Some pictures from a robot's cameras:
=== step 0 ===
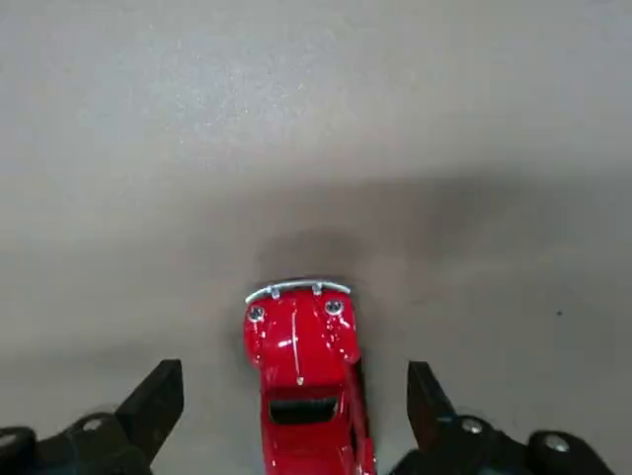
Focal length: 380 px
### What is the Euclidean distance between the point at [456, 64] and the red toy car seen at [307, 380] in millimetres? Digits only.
129

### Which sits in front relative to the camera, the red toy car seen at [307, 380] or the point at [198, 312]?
red toy car seen at [307, 380]

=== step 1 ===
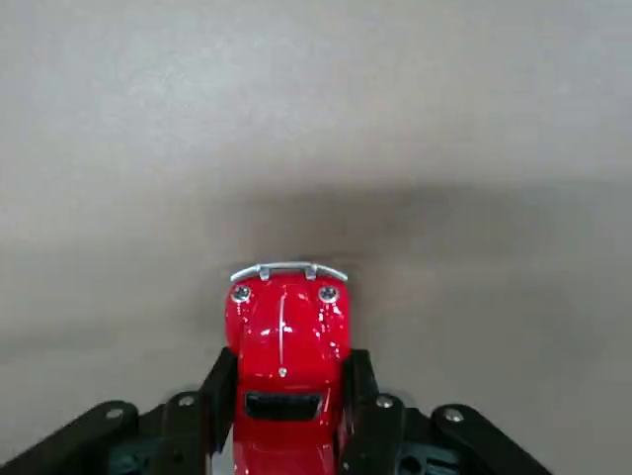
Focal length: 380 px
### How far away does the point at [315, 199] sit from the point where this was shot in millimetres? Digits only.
162

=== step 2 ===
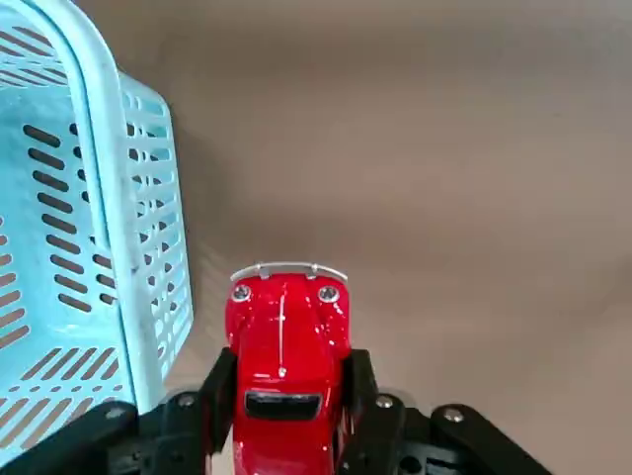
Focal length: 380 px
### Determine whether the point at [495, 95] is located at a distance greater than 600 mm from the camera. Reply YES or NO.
NO.

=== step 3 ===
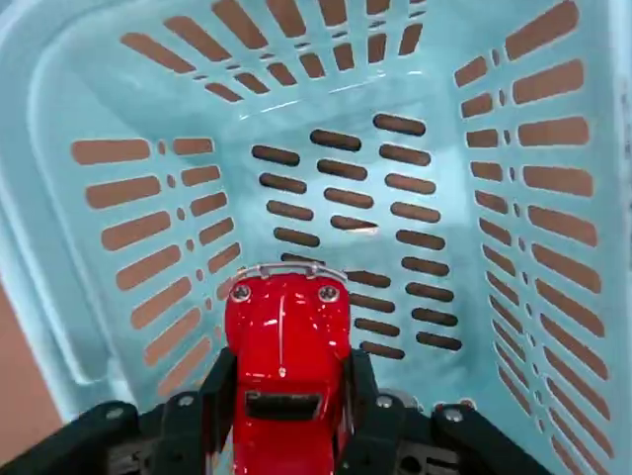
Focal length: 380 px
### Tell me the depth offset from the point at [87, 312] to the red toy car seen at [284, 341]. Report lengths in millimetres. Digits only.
-29

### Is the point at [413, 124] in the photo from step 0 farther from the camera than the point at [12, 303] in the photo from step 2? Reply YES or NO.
NO.

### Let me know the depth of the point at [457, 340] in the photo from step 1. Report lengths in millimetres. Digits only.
174

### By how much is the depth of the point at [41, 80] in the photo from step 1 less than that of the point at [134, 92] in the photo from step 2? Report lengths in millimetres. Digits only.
123

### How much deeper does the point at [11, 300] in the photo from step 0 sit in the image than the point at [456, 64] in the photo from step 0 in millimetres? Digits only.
43

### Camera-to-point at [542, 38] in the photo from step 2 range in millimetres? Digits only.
346

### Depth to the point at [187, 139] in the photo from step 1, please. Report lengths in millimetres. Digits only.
158

